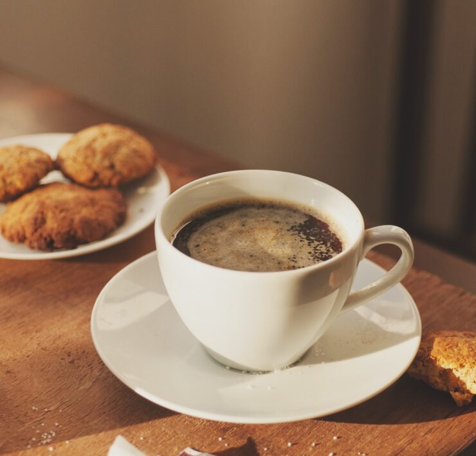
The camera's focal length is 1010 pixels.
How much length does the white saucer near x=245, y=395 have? Approximately 140 mm
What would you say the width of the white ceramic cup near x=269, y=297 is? Approximately 87 mm
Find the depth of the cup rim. Approximately 413 mm
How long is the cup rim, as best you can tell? Approximately 89 mm
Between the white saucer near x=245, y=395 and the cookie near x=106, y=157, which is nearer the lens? The white saucer
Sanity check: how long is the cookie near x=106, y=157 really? Approximately 61 mm
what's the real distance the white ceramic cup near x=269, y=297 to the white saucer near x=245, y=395 Approximately 46 mm
